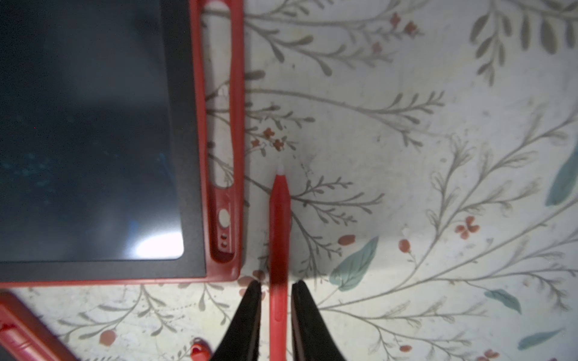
> How far is the red stylus at [280, 201] from the end of the gripper fingers (inches)?
approximately 1.7 inches
